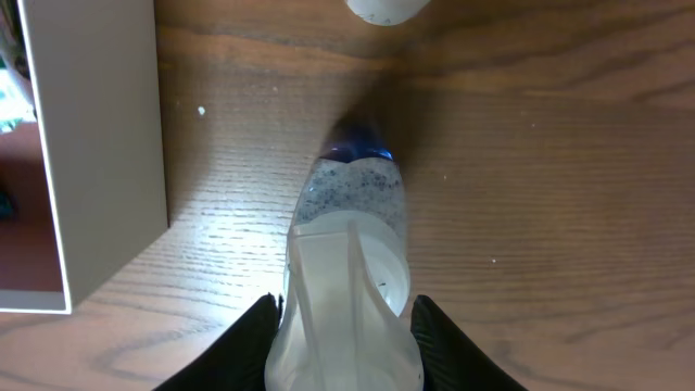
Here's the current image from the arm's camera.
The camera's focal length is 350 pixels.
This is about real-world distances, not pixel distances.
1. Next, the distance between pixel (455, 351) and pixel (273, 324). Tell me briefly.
~4 centimetres
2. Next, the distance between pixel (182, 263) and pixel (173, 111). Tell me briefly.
~11 centimetres
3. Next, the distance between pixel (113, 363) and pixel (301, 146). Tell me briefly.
~23 centimetres
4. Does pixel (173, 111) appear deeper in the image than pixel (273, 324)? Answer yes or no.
Yes
